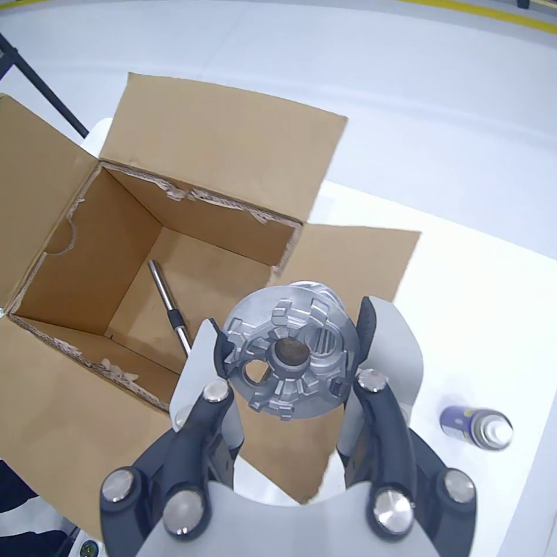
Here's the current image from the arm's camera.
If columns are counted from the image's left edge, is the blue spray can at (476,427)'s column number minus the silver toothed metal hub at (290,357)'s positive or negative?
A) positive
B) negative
A
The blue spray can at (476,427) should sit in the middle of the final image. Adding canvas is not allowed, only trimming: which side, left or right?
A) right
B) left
B
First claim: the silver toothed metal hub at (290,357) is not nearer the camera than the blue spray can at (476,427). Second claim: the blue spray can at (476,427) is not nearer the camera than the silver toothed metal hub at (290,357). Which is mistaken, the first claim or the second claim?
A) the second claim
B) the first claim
B
